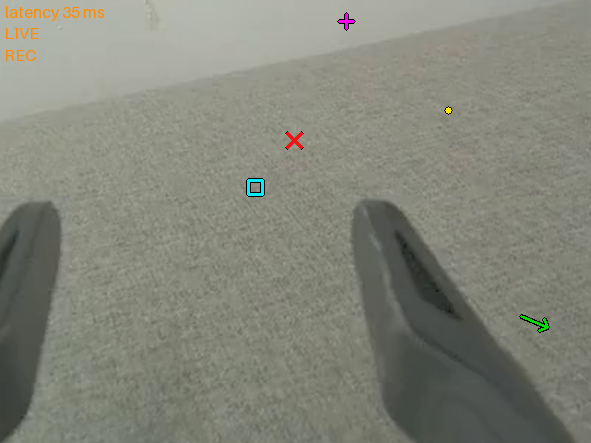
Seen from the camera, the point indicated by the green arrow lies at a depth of 16.3 centimetres.
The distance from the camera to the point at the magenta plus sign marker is 42.6 centimetres.
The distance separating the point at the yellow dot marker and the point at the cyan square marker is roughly 7.7 centimetres.
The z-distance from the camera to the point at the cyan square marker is 22.6 centimetres.
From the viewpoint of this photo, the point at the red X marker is 25.1 centimetres away.
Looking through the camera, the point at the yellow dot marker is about 25.5 centimetres away.
